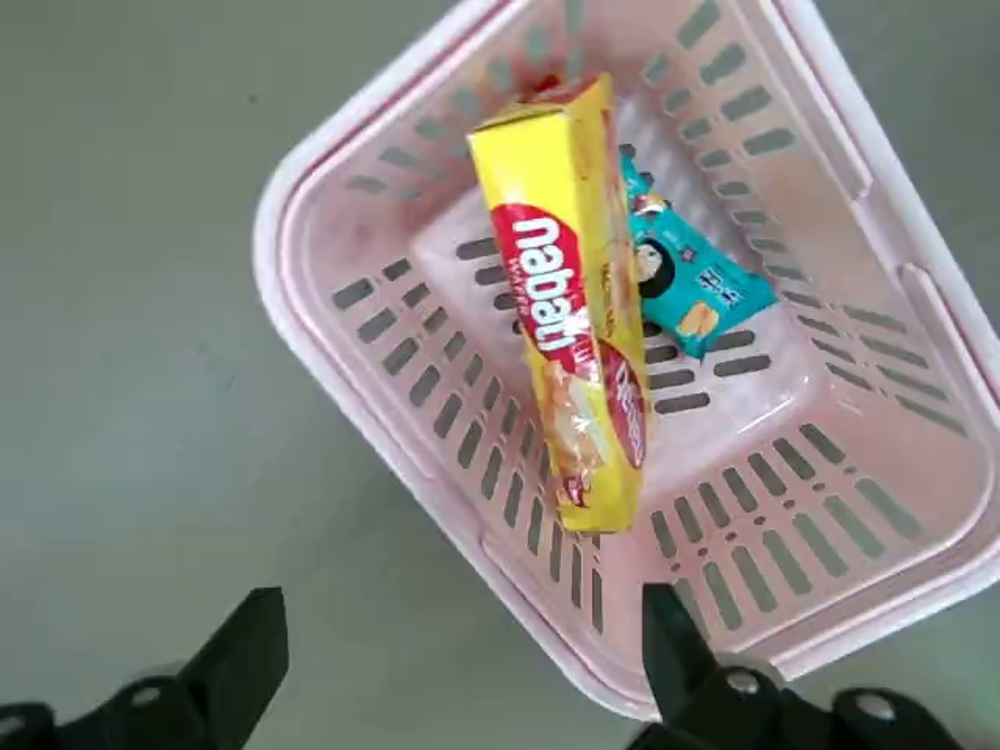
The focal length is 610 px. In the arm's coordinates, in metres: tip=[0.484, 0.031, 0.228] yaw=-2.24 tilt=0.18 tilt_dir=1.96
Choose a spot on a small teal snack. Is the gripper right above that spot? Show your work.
Small teal snack: pixel (696, 292)
Going straight down, the gripper lands at: (520, 369)
Offset right in the image ≈ 0.094 m
Offset up in the image ≈ 0.052 m
Image right, in the arm's axes = (cos(yaw), sin(yaw)) = (cos(-2.24), sin(-2.24)) = (-0.620, -0.784)
Image up, in the arm's axes = (-sin(yaw), cos(yaw)) = (0.784, -0.620)
Move = offset right × image right + offset up × image up = 0.094 × (-0.620, -0.784) + 0.052 × (0.784, -0.620) = (-0.018, -0.106) m
New position = tip + move = (0.484, 0.031) + (-0.018, -0.106) = (0.466, -0.075) m
Length of the move = √((-0.018)² + (-0.106)²) = 0.108 m
Lined up (within 0.02 m)? 0.108 ≥ 0.02, so no
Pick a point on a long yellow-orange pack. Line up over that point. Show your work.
Long yellow-orange pack: pixel (547, 155)
Going straight down, the gripper lands at: (520, 369)
Offset right in the image ≈ 0.018 m
Offset up in the image ≈ 0.113 m
Image right, in the arm's axes = (cos(yaw), sin(yaw)) = (cos(-2.24), sin(-2.24)) = (-0.620, -0.784)
Image up, in the arm's axes = (-sin(yaw), cos(yaw)) = (0.784, -0.620)
Move = offset right × image right + offset up × image up = 0.018 × (-0.620, -0.784) + 0.113 × (0.784, -0.620) = (0.077, -0.084) m
New position = tip + move = (0.484, 0.031) + (0.077, -0.084) = (0.561, -0.053) m
Length of the move = √(0.077² + (-0.084)²) = 0.114 m
Lined up already (within 0.02 m)? 0.114 ≥ 0.02, so no
